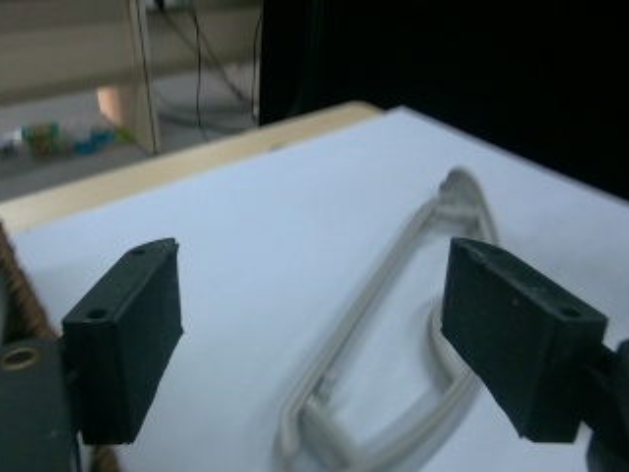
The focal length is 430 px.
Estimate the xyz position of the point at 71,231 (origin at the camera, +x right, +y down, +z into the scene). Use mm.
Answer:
(-241, -5, 403)

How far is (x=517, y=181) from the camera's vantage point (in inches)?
23.78

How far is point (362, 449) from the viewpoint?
0.279m

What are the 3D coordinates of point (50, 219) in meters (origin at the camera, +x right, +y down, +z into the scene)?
(-0.286, -0.018, 0.438)

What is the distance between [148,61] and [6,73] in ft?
1.543

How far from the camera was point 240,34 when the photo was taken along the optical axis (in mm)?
1776

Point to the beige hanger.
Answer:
[362, 309]

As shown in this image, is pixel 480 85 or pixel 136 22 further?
pixel 136 22

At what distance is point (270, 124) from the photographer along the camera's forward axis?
1611 millimetres

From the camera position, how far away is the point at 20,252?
14.62 inches

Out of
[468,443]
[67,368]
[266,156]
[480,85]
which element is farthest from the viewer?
[480,85]

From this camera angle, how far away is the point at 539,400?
74 mm

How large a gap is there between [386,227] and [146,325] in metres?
0.420

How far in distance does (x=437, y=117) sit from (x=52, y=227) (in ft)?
3.360

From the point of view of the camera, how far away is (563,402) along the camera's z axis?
0.074 m

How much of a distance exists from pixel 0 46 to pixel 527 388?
1.633 meters

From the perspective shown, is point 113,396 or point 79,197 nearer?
point 113,396

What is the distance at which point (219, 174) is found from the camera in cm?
52.3
